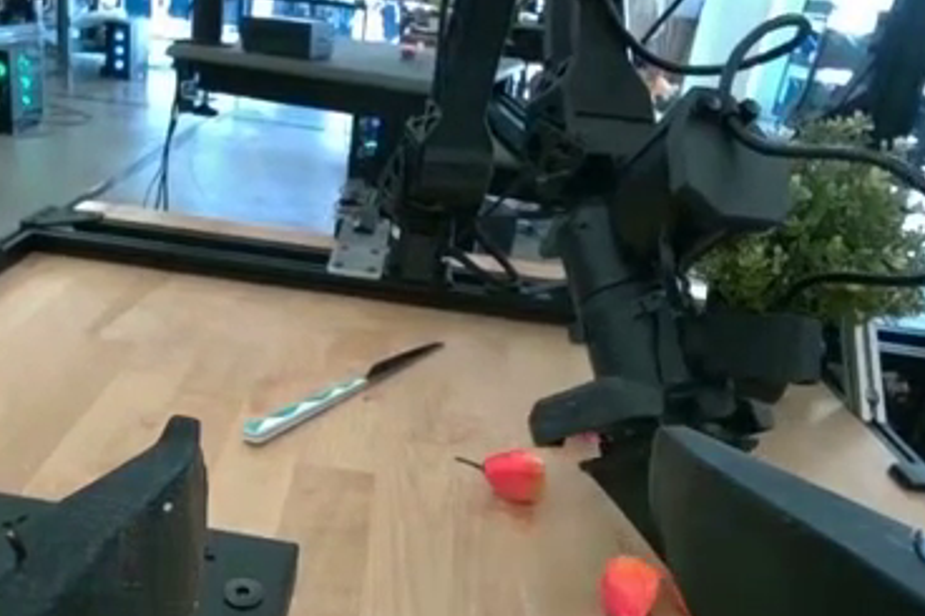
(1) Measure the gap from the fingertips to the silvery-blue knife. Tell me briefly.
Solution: 422 mm from the fingertips.
